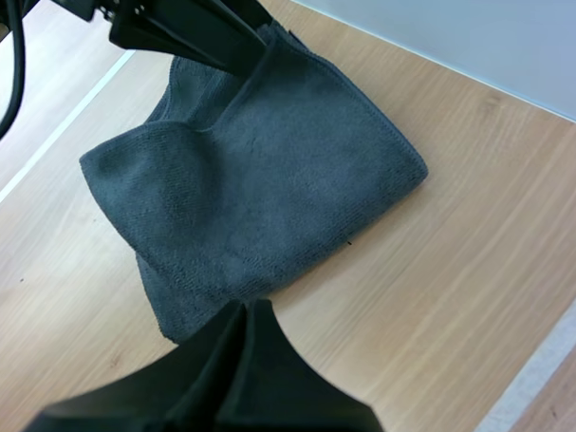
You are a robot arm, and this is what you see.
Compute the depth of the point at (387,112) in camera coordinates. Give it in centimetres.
about 27.4 cm
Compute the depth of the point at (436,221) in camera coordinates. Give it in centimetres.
about 23.8 cm
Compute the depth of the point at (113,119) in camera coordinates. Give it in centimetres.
about 36.6 cm
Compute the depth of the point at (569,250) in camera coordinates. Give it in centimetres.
about 20.9 cm
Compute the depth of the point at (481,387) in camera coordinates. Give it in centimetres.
about 20.1 cm
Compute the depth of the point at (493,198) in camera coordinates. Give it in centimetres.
about 23.1 cm
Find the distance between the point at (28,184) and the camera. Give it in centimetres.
about 37.5 cm
